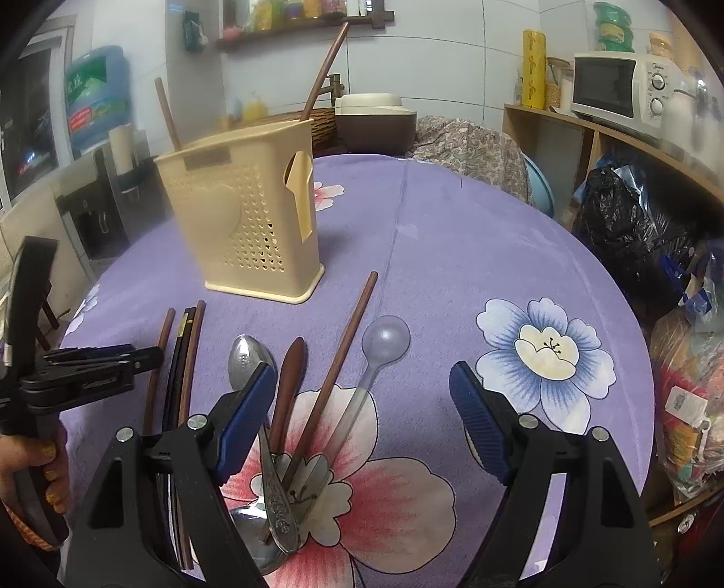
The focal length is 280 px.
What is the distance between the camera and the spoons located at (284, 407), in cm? The depth is 17 centimeters.
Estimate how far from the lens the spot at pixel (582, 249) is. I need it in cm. Estimated at 31 centimeters.
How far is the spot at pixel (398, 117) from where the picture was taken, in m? The camera is 0.64 meters from the spot at pixel (398, 117).
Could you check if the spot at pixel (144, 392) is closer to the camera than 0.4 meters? Yes.
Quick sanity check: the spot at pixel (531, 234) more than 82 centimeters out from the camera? No.
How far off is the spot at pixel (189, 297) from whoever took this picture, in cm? 27 centimeters.
